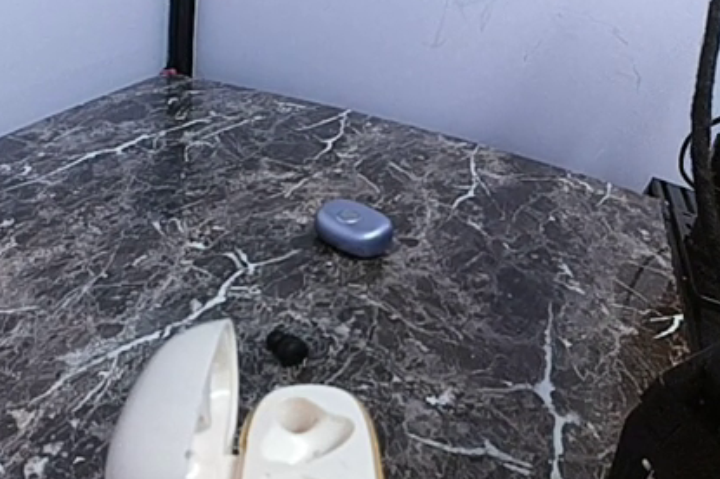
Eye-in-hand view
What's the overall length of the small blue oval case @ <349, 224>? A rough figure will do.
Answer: 0.06 m
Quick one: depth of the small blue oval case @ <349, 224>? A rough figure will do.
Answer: 0.45 m
